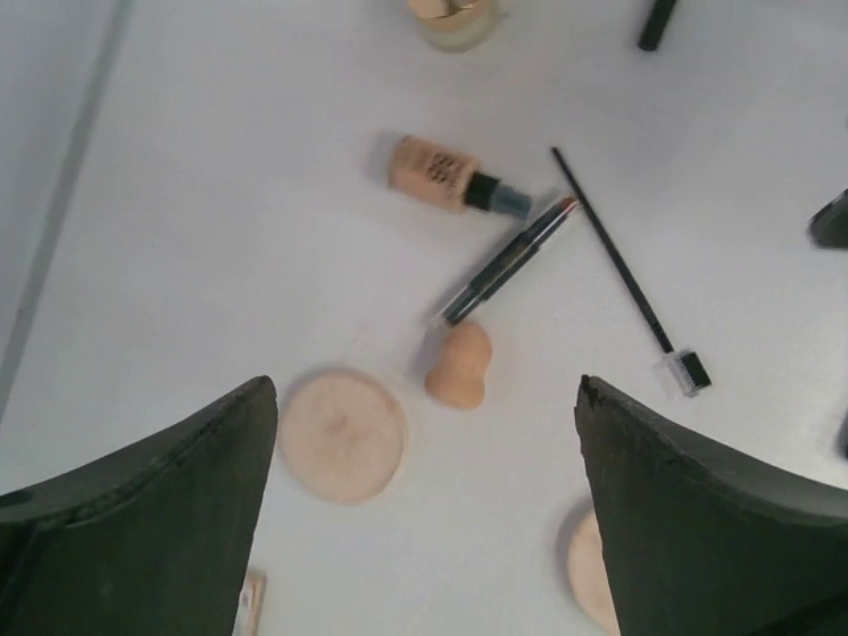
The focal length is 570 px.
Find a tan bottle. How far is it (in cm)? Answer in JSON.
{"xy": [433, 171], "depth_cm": 34.6}
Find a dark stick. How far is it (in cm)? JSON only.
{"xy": [648, 43], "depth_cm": 34.1}
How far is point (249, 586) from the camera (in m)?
0.403
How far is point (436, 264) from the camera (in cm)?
38.2
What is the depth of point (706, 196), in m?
0.342
